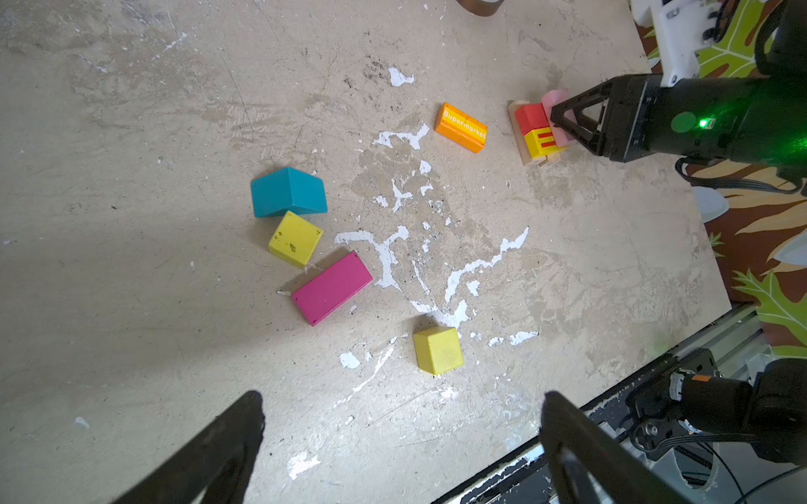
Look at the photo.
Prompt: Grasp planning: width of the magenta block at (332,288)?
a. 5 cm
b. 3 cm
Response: b

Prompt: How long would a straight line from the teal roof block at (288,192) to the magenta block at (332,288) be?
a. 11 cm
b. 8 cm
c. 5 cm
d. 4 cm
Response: b

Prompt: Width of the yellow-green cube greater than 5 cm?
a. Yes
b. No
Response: b

